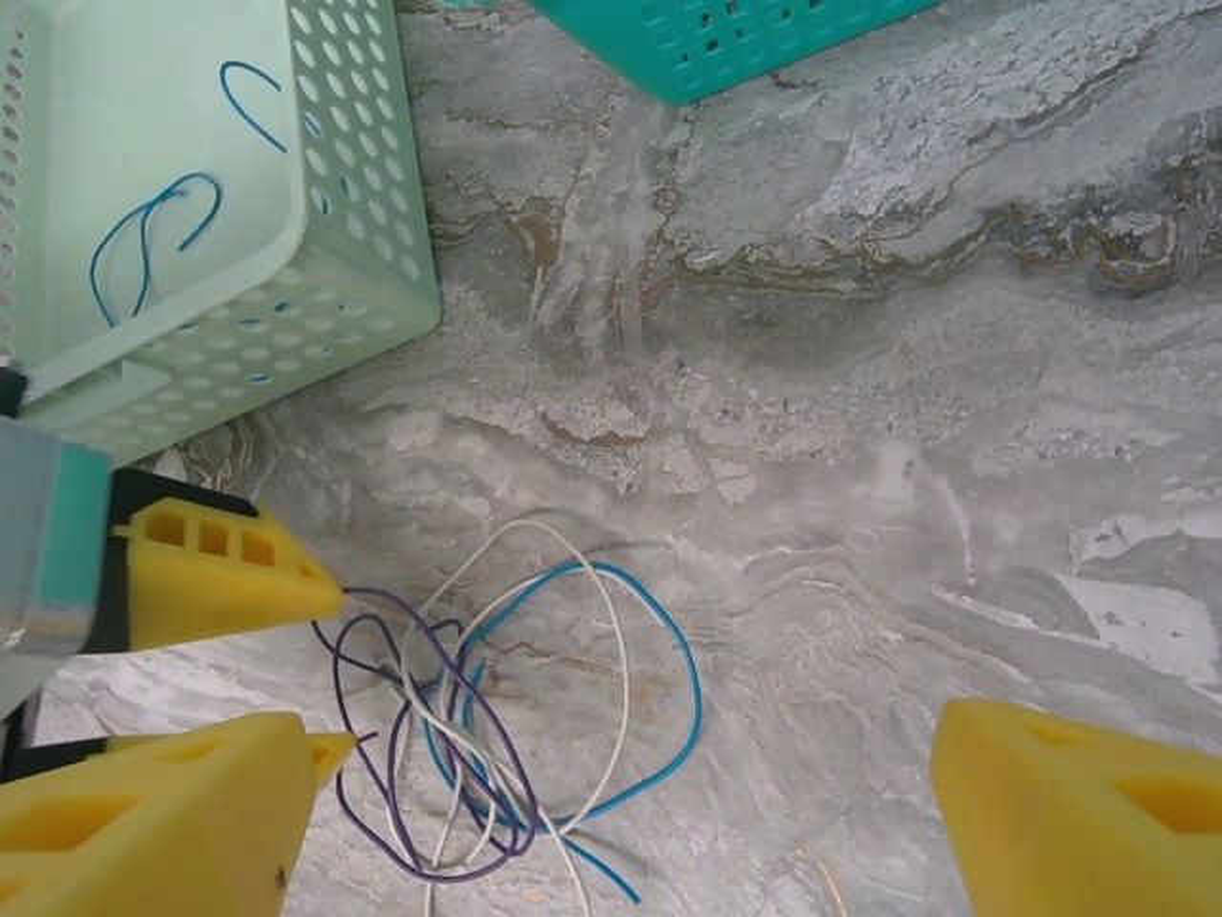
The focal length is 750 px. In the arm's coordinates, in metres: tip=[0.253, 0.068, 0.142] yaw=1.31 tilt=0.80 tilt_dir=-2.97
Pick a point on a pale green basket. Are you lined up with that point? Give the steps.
Pale green basket: pixel (363, 191)
Where the gripper would land if lowered straight down: (804, 698)
Gap right in the image ≈ -0.123 m
Gap up in the image ≈ 0.165 m
Image right, in the arm's axes = (cos(yaw), sin(yaw)) = (cos(1.31), sin(1.31)) = (0.258, 0.966)
Image up, in the arm's axes = (-sin(yaw), cos(yaw)) = (-0.966, 0.258)
Move = gap right × image right + gap up × image up = -0.123 × (0.258, 0.966) + 0.165 × (-0.966, 0.258) = (-0.191, -0.076) m
Target = tip + move = (0.253, 0.068) + (-0.191, -0.076) = (0.062, -0.008) m
Distance to move = √((-0.191)² + (-0.076)²) = 0.206 m
Lined up (within 0.02 m)? 0.206 ≥ 0.02, so no
